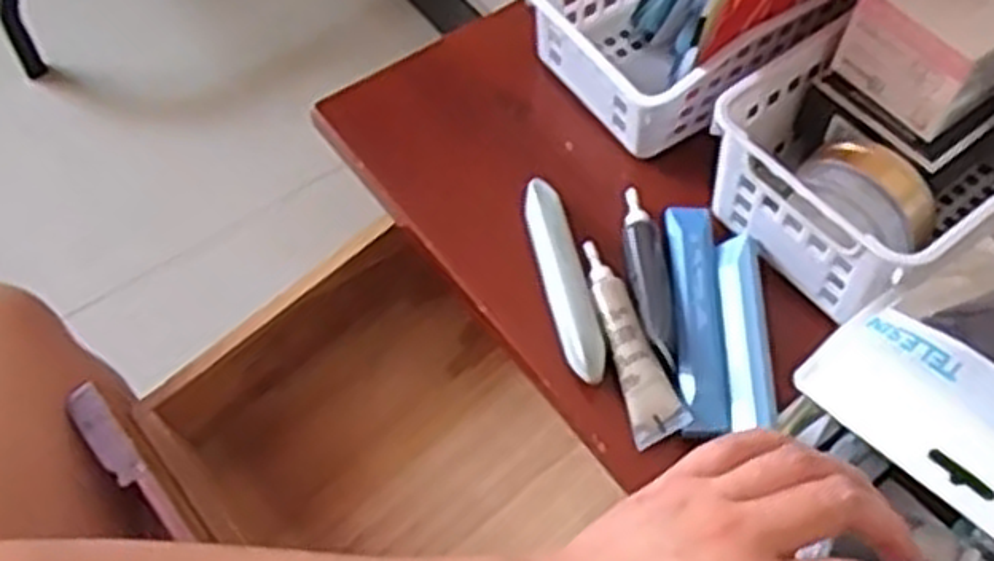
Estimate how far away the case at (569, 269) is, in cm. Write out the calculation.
Endpoints: (531, 179), (596, 385)
True size ~ 10.8 cm
Size in the image = sqrt((596 - 531)**2 + (385 - 179)**2) = 216 px
Focal length ~ 1060 px
Distance = focal length * true size / size in the image = 1060 * 10.8 / 216 = 53.0 cm
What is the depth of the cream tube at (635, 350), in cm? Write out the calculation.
Endpoints: (588, 240), (648, 448)
True size ~ 10.5 cm
Size in the image = sqrt((648 - 588)**2 + (448 - 240)**2) = 216 px
Distance = focal length * true size / size in the image = 1060 * 10.5 / 216 = 51.5 cm
